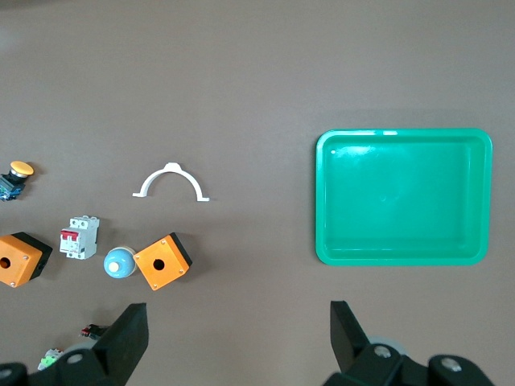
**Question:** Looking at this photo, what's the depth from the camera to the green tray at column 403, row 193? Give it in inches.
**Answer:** around 24.5 in

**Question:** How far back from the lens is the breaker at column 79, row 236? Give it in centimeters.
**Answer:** around 58.0 cm

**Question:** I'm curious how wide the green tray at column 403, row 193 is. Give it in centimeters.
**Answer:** around 33.0 cm

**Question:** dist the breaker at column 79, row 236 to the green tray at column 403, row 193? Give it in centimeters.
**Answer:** around 63.3 cm

